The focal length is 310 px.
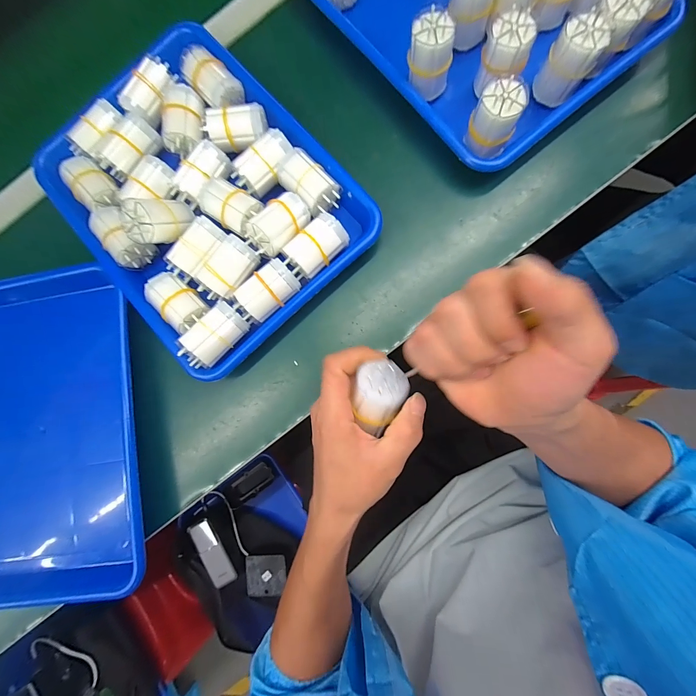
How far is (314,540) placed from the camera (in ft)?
0.851

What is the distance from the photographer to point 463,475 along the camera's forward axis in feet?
1.310

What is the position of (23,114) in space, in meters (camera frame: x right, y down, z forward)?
(-1.068, -0.768, 1.031)

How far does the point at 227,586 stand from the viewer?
60.2cm

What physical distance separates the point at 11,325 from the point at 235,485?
445 millimetres

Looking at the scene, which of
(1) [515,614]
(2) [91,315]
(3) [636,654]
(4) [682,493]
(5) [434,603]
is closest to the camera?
(3) [636,654]

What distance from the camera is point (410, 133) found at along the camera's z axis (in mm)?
333

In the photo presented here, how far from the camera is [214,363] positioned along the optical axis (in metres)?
0.303

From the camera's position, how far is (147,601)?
0.614m

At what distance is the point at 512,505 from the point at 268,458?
442 millimetres

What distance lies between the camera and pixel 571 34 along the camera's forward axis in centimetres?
26.2

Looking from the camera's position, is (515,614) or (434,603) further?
(434,603)

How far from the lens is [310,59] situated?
0.356 m

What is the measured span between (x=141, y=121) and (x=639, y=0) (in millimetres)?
459

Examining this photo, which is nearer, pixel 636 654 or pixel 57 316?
pixel 636 654

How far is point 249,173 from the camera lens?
30.7 cm

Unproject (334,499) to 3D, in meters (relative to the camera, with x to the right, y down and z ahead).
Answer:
(-0.011, 0.116, 0.240)

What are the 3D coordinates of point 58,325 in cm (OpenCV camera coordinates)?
(-43.6, -3.3, 47.1)

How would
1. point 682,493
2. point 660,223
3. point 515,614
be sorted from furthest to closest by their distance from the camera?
point 660,223
point 515,614
point 682,493

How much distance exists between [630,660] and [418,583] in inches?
7.92

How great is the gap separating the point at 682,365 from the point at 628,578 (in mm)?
571

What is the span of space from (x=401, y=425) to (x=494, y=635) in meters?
0.213

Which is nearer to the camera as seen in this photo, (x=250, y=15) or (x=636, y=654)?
(x=636, y=654)
